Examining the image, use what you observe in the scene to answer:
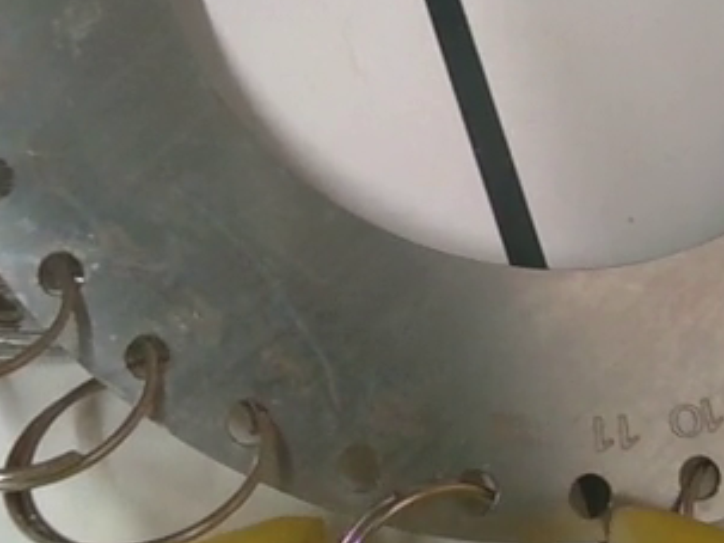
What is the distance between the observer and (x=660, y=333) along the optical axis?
10.0 cm

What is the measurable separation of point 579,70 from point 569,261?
2.2cm

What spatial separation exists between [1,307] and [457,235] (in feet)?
0.153

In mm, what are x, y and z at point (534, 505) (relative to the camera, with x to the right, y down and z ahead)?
(18, 24, 96)

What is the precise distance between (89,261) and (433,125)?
38 millimetres

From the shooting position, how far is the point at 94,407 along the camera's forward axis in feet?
0.321

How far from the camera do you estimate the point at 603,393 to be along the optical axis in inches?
3.89

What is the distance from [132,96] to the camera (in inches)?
3.94

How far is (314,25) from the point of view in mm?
102

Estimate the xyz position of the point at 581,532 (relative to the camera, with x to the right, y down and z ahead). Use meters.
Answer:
(0.022, 0.026, 0.096)

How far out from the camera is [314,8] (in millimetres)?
102

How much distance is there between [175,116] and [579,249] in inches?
1.78

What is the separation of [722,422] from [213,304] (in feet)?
0.181

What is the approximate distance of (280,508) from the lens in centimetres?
9.7

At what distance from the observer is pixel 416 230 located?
0.332ft

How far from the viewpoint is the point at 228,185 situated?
3.92 inches

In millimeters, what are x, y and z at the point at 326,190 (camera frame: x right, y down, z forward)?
(-4, -9, 101)
